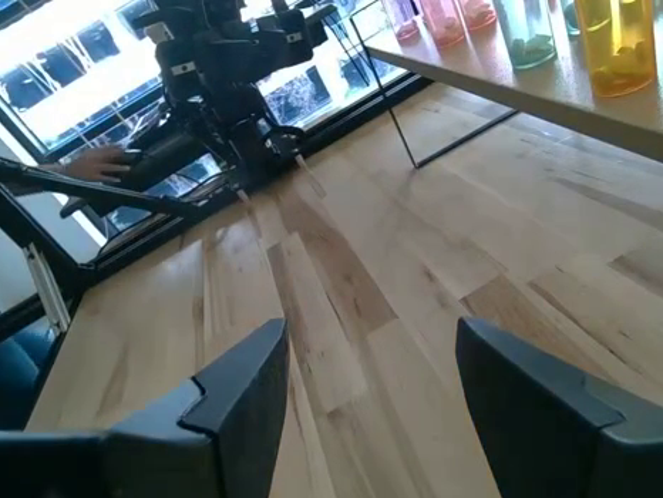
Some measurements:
[INFO] three-part TCP move to the bottle near (531,30): Right 8.7 centimetres / up 8.1 centimetres / forward 15.9 centimetres
